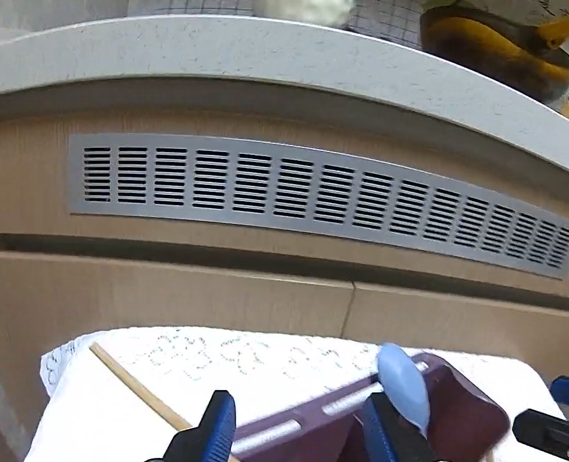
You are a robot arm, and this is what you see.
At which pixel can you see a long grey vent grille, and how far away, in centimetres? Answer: <326, 196>, 33 cm
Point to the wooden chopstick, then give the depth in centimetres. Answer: <155, 406>, 28 cm
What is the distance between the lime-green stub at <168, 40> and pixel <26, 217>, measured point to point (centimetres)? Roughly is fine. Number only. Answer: Not in view.
